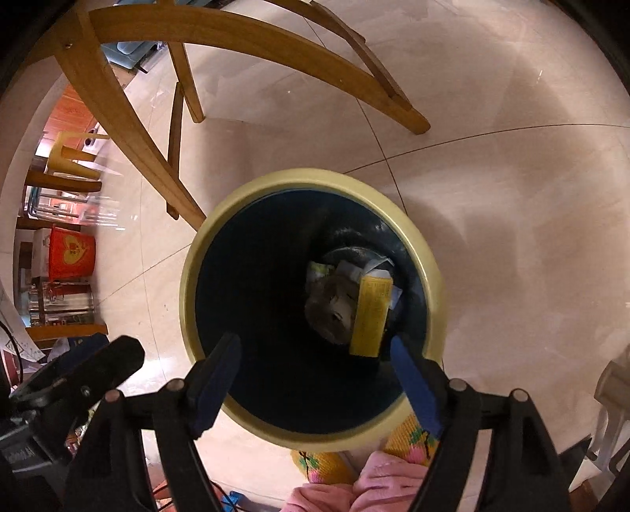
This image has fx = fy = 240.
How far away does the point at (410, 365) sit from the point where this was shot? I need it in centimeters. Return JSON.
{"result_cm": 9.0}
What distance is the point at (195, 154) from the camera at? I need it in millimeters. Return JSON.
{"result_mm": 555}
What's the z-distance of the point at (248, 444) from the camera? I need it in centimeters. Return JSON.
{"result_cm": 50.0}
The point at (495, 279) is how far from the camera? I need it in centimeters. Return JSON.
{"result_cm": 31.8}
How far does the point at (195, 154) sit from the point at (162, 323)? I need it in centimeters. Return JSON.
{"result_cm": 50.2}
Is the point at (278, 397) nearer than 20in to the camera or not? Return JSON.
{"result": true}
